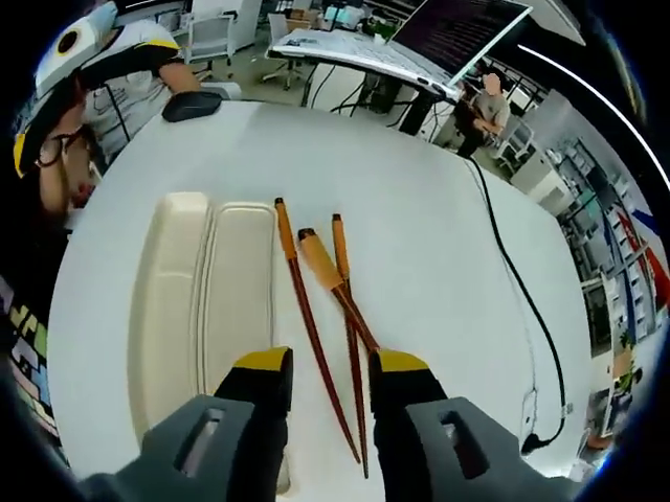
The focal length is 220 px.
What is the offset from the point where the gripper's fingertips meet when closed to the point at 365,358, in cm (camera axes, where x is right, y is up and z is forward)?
(1.3, -2.4, 2.0)

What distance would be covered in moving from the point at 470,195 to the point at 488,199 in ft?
0.14

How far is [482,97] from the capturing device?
125.0 cm

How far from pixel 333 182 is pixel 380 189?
5.5 cm

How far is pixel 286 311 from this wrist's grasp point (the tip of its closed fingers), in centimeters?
5.1

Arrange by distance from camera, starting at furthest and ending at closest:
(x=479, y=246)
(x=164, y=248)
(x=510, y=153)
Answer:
(x=510, y=153) > (x=479, y=246) > (x=164, y=248)

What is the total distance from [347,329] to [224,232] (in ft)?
0.41

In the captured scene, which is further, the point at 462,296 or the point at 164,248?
the point at 462,296

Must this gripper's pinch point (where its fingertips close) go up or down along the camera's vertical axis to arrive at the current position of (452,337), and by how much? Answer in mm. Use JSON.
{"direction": "down", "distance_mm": 26}

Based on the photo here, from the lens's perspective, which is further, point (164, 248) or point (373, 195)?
point (373, 195)

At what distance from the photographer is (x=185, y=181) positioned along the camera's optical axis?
0.18m

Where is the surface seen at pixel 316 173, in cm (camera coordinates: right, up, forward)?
(-1.7, 8.3, 22.6)

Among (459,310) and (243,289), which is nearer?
(243,289)

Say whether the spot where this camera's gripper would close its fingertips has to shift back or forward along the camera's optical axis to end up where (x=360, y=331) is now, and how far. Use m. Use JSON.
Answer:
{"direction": "forward", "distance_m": 0.023}

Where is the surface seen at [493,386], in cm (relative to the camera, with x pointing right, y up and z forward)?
(17.3, -14.6, 15.4)

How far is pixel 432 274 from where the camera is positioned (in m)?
0.20

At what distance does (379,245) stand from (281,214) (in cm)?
9.2

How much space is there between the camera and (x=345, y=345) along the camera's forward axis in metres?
0.15

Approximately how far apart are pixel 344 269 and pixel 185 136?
260 mm

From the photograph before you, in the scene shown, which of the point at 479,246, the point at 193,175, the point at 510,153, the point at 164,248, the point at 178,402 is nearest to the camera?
the point at 178,402

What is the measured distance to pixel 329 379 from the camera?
0.13m

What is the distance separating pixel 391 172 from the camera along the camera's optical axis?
0.859 feet

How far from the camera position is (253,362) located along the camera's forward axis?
0.09 metres

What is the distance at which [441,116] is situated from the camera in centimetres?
136.4

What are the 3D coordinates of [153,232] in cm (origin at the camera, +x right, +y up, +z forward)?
(-15.7, 1.6, 14.6)

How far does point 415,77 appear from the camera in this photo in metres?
0.21

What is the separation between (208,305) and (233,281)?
0.03 metres
